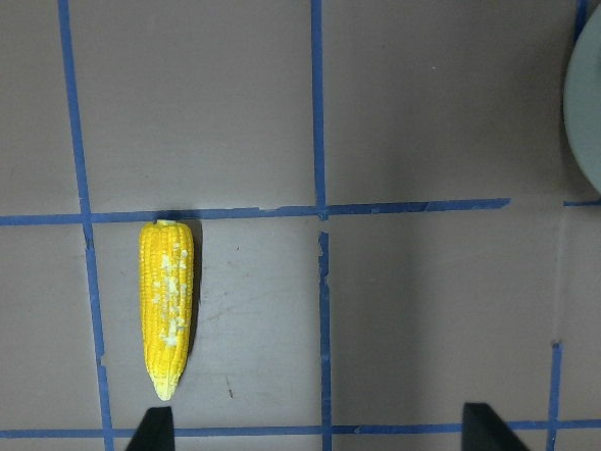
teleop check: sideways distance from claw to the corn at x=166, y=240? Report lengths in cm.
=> 11.8 to the left
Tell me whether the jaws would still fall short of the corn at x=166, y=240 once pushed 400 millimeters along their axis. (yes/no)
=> No
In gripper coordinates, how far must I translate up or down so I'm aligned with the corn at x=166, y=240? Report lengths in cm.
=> 3.1 up
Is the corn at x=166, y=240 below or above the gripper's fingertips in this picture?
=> Above
